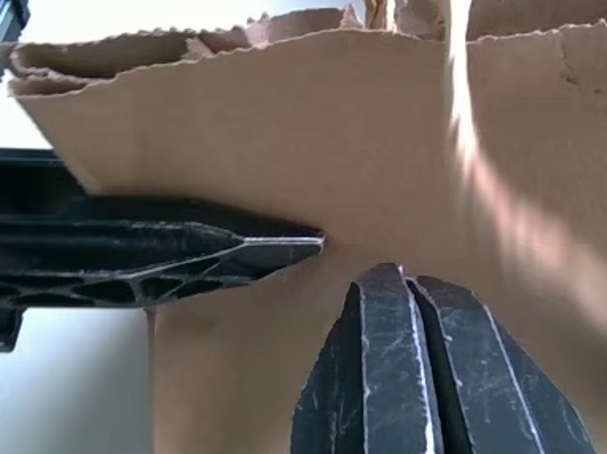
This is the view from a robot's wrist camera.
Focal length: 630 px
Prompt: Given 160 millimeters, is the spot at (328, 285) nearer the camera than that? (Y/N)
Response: Y

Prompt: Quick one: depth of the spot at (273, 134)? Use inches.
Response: 4.2 inches

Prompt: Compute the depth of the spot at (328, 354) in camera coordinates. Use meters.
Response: 0.074 meters

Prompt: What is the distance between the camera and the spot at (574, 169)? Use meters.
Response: 0.097 meters

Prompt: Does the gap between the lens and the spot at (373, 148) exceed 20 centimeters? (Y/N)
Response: N

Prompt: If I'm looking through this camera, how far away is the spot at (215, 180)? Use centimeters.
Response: 11.7 centimeters

